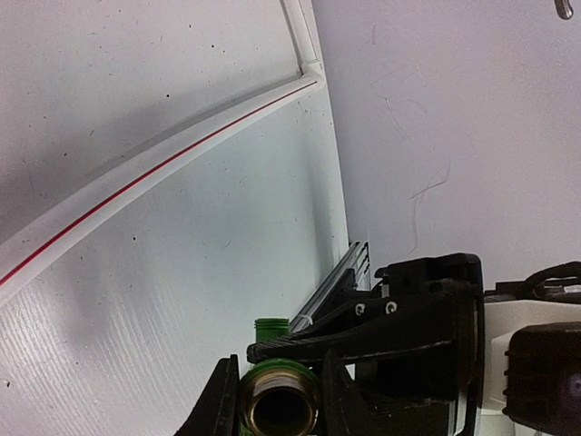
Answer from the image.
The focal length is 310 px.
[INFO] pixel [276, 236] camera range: 389 millimetres.
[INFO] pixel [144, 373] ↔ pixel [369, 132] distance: 583 millimetres.
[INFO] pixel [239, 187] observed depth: 324 millimetres.
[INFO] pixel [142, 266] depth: 213 millimetres.
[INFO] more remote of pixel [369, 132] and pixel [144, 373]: Pixel [369, 132].
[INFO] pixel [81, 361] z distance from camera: 158 millimetres.
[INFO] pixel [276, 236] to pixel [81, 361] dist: 272 millimetres.
